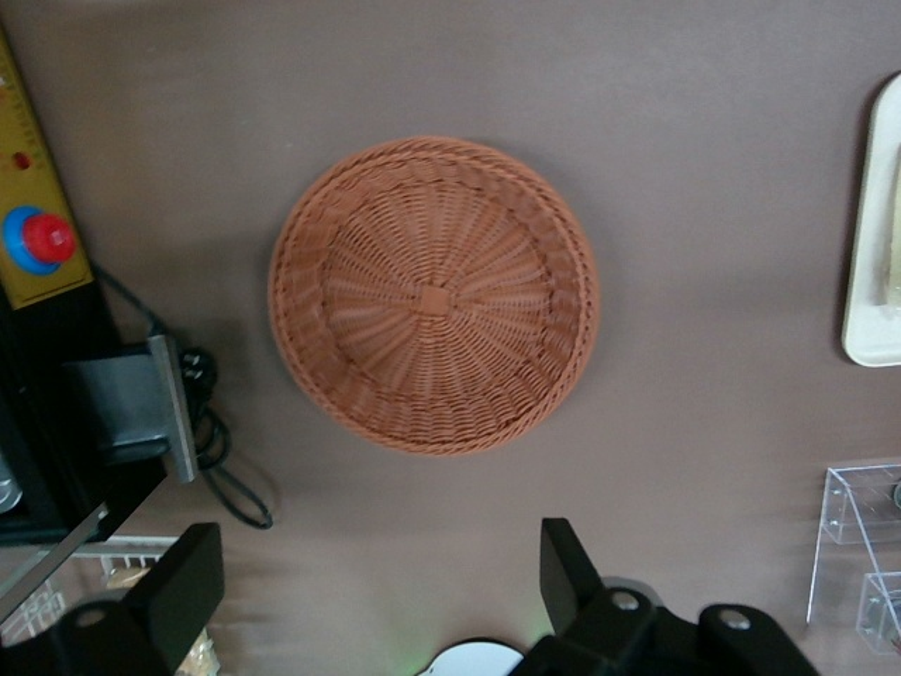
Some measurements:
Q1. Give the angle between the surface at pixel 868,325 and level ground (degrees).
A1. 7

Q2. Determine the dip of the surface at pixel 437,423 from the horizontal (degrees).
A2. 53

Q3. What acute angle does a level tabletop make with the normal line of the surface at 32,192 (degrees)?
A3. 1

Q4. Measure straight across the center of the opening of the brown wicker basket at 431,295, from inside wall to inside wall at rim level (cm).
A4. 27.3

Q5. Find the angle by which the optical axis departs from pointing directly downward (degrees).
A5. 21

